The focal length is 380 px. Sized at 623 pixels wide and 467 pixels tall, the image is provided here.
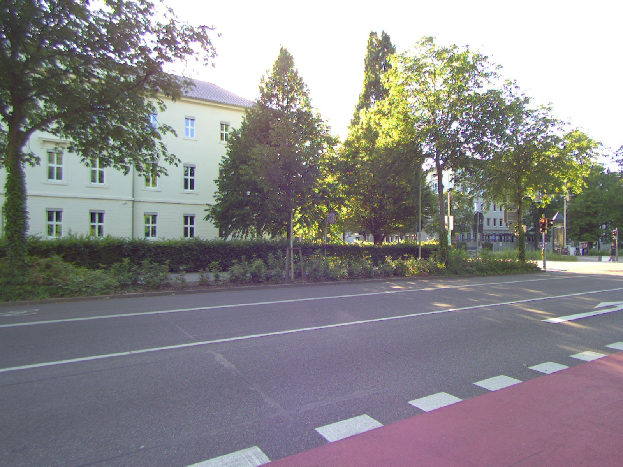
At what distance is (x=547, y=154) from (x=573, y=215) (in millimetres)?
43537

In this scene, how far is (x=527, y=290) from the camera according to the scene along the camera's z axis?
11.2m

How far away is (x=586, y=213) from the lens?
53094 millimetres

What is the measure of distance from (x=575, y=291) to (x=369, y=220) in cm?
1918

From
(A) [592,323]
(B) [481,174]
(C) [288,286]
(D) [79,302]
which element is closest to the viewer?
(A) [592,323]

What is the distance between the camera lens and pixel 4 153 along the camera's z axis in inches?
410

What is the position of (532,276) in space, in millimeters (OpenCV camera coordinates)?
(9197, 1738, 15845)

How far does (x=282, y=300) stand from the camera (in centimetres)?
957

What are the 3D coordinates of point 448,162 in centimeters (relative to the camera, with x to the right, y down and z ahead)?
(683, -342, 1907)

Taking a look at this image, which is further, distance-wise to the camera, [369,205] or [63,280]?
[369,205]

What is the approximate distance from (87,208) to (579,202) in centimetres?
6038

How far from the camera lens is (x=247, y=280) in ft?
45.0

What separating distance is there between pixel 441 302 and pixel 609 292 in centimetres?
540

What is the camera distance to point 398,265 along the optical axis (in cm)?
1704

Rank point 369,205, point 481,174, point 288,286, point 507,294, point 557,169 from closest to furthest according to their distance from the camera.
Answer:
point 507,294, point 288,286, point 557,169, point 481,174, point 369,205

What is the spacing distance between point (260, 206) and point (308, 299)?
13.0 m

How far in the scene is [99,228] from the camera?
29200mm

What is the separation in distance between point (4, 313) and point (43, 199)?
23.3 meters

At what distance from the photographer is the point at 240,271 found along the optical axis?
13647mm

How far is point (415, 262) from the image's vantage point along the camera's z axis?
57.5 feet

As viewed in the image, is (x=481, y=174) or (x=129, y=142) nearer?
(x=129, y=142)

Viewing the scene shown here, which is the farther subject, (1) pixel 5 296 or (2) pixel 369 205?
(2) pixel 369 205

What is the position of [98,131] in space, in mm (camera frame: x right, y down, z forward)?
(-5883, -2700, 10656)
